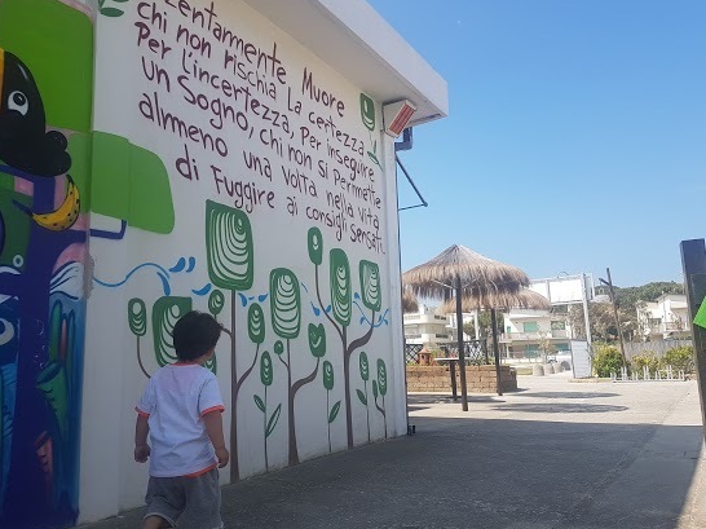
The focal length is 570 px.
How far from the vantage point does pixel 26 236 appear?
3584mm

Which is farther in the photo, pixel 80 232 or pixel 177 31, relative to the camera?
pixel 177 31

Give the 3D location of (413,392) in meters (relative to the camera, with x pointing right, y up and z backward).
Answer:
(1.67, -3.55, -15.81)

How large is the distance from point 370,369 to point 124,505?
3.56m

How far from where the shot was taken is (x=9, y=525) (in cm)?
333

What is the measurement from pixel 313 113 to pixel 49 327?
393 centimetres

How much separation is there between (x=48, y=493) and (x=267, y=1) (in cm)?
467

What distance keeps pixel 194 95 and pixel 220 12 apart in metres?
1.00

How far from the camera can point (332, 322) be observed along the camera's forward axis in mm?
6450

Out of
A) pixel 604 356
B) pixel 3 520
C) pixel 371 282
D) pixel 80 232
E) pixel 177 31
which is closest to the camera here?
pixel 3 520

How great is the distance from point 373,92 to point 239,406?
4699 millimetres

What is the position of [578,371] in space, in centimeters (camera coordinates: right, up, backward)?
(938, -446, -2360)

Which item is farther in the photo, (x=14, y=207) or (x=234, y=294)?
(x=234, y=294)

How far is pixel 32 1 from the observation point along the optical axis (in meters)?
3.79

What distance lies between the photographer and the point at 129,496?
4.03 metres

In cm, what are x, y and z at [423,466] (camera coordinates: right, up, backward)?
(68, -195, -550)

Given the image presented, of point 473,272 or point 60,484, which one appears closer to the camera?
point 60,484

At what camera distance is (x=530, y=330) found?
238ft

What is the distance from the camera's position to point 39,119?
3.76 m

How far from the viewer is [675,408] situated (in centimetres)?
1043

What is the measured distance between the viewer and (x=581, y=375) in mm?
23613

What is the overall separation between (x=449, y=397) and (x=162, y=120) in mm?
11079

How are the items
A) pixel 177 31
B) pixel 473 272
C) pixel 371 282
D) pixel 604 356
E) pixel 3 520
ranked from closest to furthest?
1. pixel 3 520
2. pixel 177 31
3. pixel 371 282
4. pixel 473 272
5. pixel 604 356
